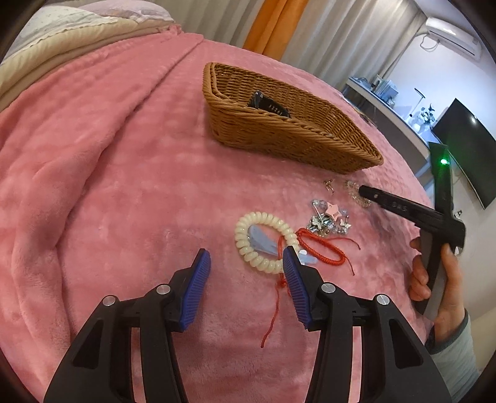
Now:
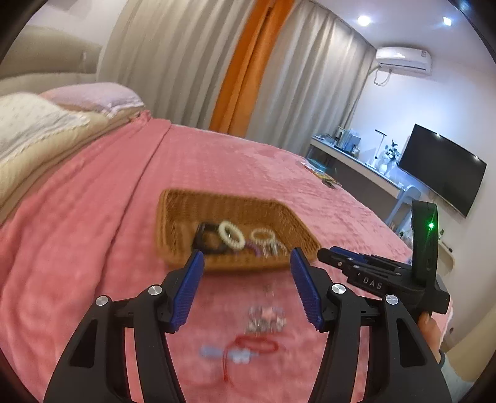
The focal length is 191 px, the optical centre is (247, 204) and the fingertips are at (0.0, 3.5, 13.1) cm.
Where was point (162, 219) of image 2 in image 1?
[212, 77]
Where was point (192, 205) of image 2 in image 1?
[240, 83]
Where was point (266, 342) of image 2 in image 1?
[331, 249]
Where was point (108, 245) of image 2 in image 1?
[132, 110]
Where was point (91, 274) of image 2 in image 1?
[100, 131]
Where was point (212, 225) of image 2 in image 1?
[268, 99]
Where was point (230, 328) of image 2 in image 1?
[290, 219]
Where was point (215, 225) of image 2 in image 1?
[272, 100]
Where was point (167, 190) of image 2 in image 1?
[215, 62]
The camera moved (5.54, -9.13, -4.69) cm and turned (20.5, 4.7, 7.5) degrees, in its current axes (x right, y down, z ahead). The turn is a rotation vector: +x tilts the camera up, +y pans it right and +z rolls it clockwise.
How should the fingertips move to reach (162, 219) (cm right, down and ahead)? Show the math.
In image 1: (212, 77)
Lens distortion: too large to triangulate
Depth: about 26.8 cm
Right of the camera: about -12.9 cm
Down from the camera: about 2.2 cm
Offset = (right, down, depth) - fingertips = (-12.9, 2.2, 26.8) - (0.0, 3.5, 13.1) = (-12.9, -1.3, 13.7) cm
Would the fingertips close on that exact spot? no
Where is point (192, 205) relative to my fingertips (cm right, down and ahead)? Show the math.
In image 1: (240, 83)
Lens distortion: too large to triangulate
Depth: about 37.3 cm
Right of the camera: about -11.2 cm
Down from the camera: about 0.0 cm
Offset = (right, down, depth) - fingertips = (-11.2, 0.0, 37.3) - (0.0, 3.5, 13.1) = (-11.2, -3.5, 24.2) cm
Would the fingertips close on that exact spot? no
